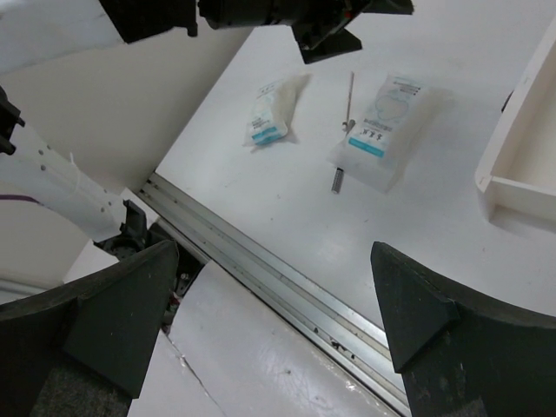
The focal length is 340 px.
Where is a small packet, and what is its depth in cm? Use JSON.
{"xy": [273, 110], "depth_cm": 60.5}
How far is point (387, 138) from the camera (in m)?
0.463
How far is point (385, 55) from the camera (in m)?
0.581
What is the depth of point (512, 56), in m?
0.456
